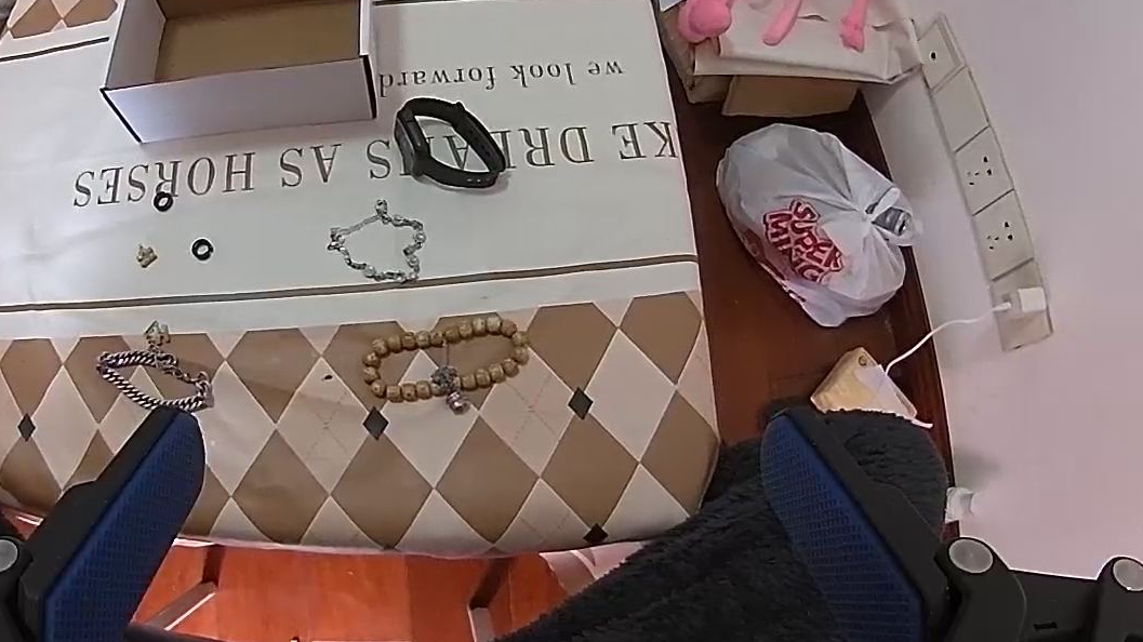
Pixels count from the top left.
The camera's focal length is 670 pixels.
If the black watch were used as a stand-in for the size of the plastic bag at <821, 221>, would that underestimate or overestimate the size of the plastic bag at <821, 221>?
Underestimate
Suppose someone pokes the cardboard box at <250, 35> so it slides left in the picture; does it go toward the centre or away from the centre of the frame?
Away from the centre
